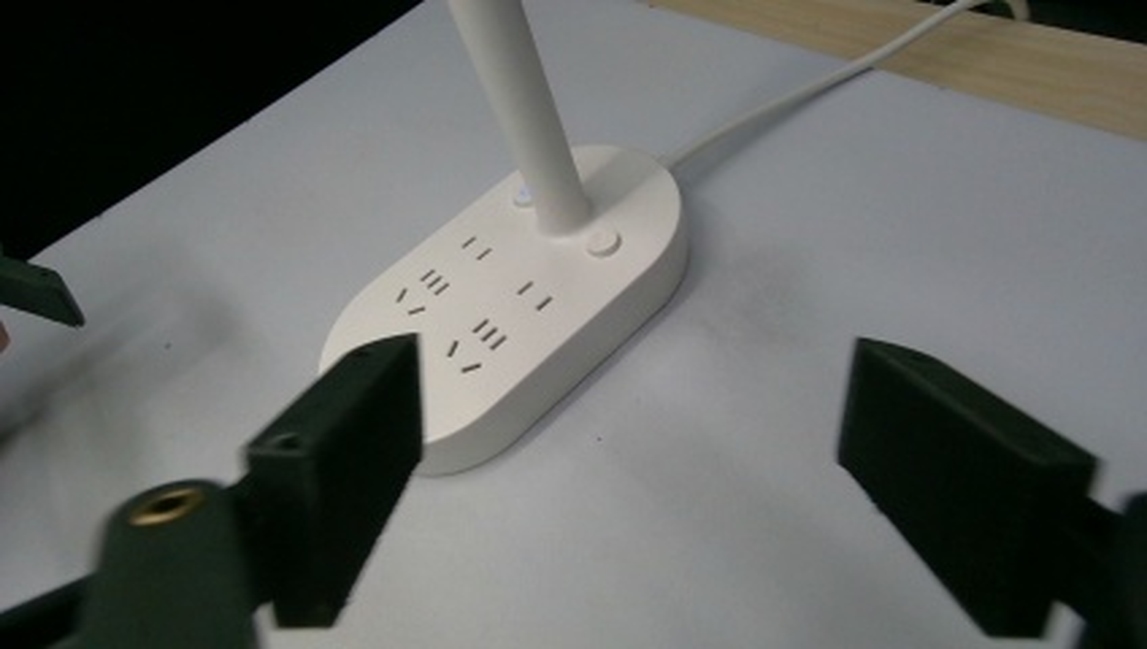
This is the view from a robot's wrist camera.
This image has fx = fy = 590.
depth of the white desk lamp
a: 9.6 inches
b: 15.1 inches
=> a
